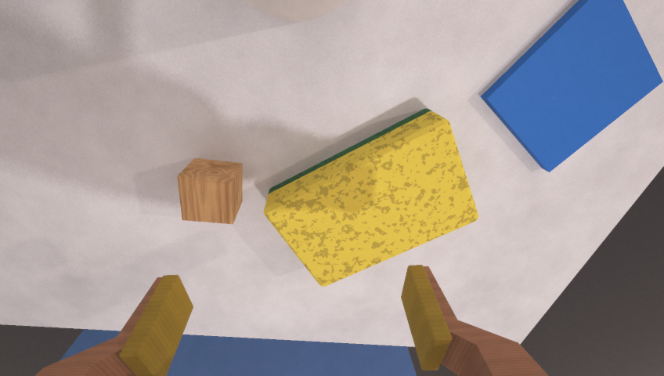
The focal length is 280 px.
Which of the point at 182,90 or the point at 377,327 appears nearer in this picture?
the point at 182,90

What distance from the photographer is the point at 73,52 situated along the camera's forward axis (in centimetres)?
13.0

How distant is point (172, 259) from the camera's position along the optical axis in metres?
0.191

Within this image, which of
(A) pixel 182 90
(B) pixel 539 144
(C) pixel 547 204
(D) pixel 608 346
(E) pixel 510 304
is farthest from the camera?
(D) pixel 608 346

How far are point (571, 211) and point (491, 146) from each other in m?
0.089

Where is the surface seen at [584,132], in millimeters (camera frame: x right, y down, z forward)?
(147, -32, 162)

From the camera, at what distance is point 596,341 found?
5.500ft

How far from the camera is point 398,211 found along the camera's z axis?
15.4cm

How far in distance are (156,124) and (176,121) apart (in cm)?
1.1

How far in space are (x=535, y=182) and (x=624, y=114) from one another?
0.195 ft

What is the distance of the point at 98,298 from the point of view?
202 mm

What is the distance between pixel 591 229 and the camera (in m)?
0.207

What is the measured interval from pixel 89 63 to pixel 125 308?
17.2cm

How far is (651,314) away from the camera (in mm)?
1586

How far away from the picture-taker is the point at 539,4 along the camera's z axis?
5.31 inches

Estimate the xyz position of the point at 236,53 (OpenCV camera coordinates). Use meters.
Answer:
(-0.047, -0.065, 0.135)

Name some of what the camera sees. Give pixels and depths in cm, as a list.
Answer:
- tile (574, 81): 14.7 cm
- block (211, 190): 14.0 cm
- sponge (374, 199): 14.9 cm

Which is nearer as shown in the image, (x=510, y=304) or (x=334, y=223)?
(x=334, y=223)
